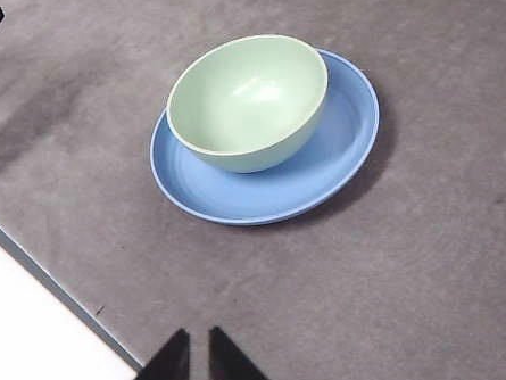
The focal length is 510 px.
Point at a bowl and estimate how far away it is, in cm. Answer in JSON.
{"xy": [245, 105], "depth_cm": 47.5}
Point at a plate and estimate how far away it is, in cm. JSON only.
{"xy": [274, 195], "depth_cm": 42.1}
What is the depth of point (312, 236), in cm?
39.8
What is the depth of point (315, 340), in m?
0.355
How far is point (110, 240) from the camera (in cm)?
45.9
